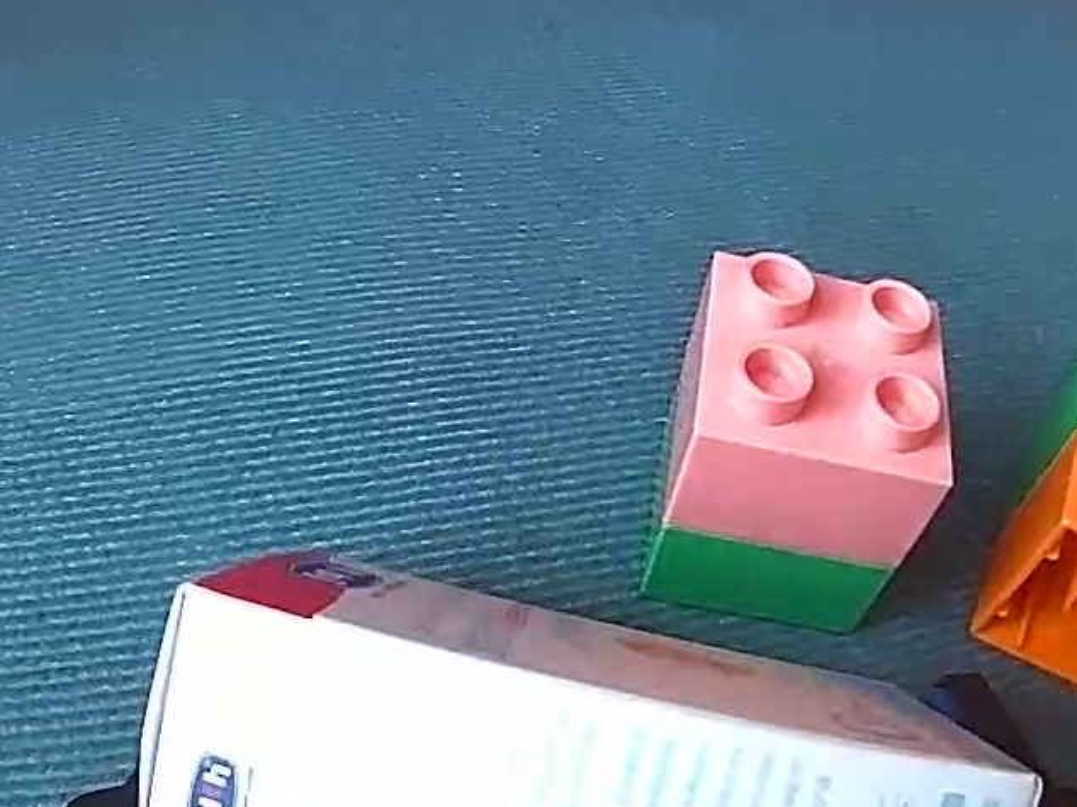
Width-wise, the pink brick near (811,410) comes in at 3.2 cm.
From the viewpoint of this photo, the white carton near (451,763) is 7.7 cm away.
